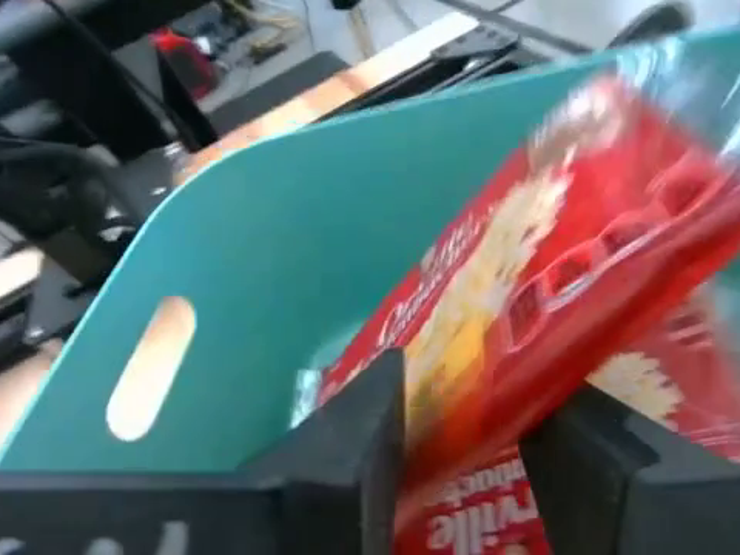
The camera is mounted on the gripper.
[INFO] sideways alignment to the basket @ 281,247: left 8 centimetres
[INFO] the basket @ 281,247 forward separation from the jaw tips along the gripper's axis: 14 centimetres
